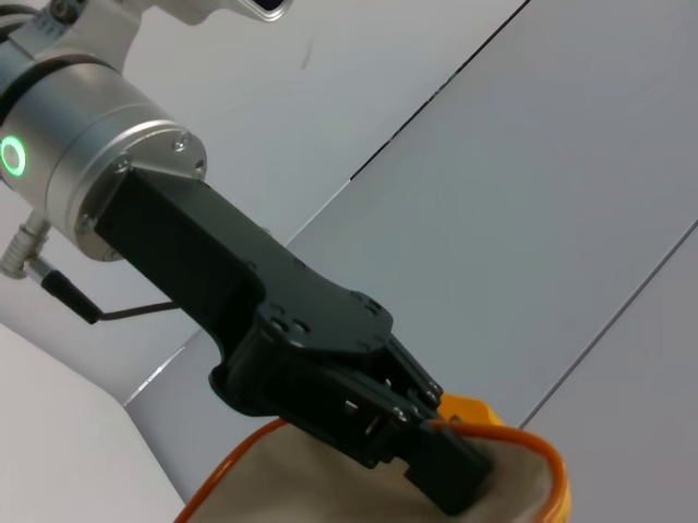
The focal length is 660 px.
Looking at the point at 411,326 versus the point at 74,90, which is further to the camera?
the point at 411,326

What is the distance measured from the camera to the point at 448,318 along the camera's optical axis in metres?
0.725

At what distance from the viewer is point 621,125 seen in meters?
0.763

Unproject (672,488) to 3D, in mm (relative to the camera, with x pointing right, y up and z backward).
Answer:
(263, -188, -555)

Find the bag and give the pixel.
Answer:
[328,478]

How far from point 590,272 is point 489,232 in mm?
126

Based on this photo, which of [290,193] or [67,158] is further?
[290,193]

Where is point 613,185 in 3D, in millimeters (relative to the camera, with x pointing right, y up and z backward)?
(281, 85, -727)

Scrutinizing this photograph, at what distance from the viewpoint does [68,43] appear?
255 millimetres

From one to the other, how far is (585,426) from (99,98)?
1.701 ft

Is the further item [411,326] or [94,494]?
[411,326]

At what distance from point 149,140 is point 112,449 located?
0.532m

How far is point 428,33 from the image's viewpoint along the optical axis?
85.6cm

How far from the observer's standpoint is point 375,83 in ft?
2.765

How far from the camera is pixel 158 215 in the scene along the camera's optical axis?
221 mm

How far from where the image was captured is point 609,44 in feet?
2.732

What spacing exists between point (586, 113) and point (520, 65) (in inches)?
5.16

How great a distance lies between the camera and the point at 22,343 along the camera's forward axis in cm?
72.0
